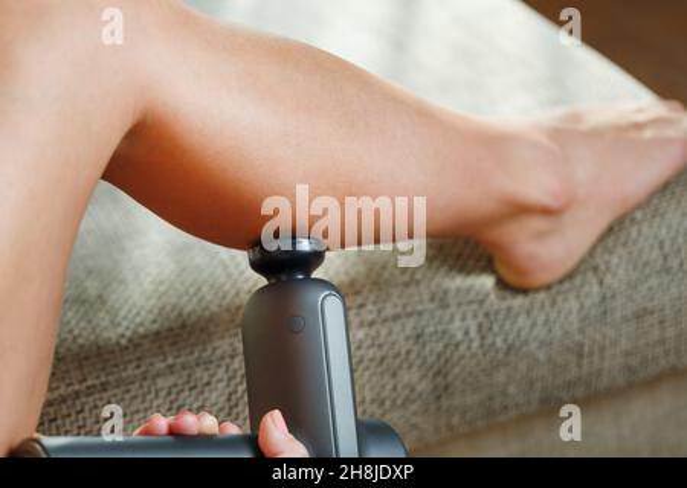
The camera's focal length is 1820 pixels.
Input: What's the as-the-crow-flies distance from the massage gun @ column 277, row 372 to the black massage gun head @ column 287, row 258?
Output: 6.8 cm
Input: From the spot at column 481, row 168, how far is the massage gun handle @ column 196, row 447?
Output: 32.7 cm
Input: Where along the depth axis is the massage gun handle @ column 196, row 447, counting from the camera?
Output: 91.7 cm
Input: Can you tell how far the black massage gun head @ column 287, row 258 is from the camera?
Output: 102.9 cm
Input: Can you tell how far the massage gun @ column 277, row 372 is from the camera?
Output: 100.2 cm
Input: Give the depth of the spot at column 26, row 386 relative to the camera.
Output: 95.9 cm
